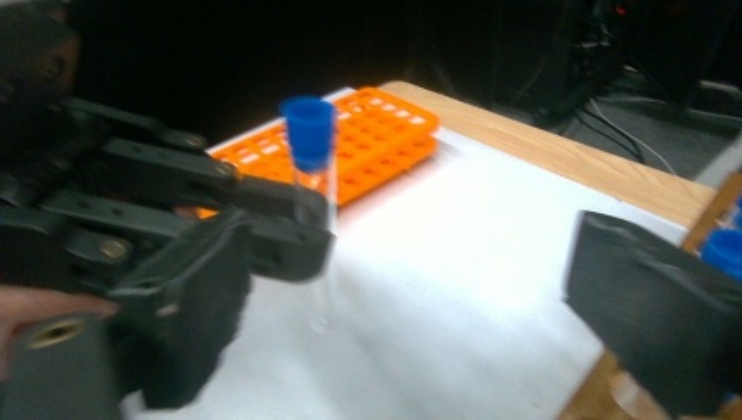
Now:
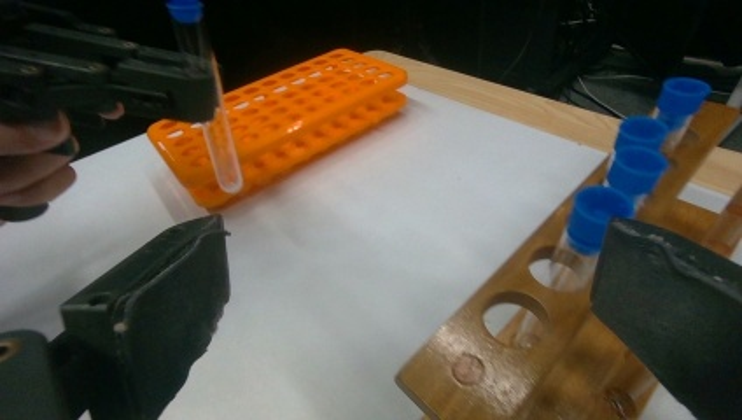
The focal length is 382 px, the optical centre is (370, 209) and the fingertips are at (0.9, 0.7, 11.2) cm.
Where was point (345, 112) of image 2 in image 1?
[378, 159]
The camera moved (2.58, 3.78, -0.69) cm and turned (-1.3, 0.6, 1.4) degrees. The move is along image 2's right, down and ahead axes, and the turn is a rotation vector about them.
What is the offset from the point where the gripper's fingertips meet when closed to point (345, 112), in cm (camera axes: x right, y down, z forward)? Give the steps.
Same point in image 1: (378, 159)
Lens distortion: small
Without the rotation = (378, 159) rotated by (1.3, -0.6, -1.4) degrees = (373, 150)
Parallax in y = 150 - 112 = 38 px
Pixels from centre = 150 - 209 = -59 px
Depth = (focal length * move down - pixels from centre * move ahead) / parallax = (382 * 3.78 - (-59) * (-0.69)) / 38 = (1443.96 - 40.71) / 38 = 1403.25 / 38 = 36.9 cm
Right of the camera = (x - centre x) * depth / focal length = (345 - 370) * 36.9 / 382 = -2.4 cm
Down from the camera = (y - centre y) * depth / focal length = (112 - 209) * 36.9 / 382 = -9.4 cm
Offset = (right, down, depth) - fingertips = (-2.4, -9.4, 36.9) - (0.9, 0.7, 11.2) = (-3.3, -10.1, 25.7) cm
If I closed now, would that point be between the fingertips? no
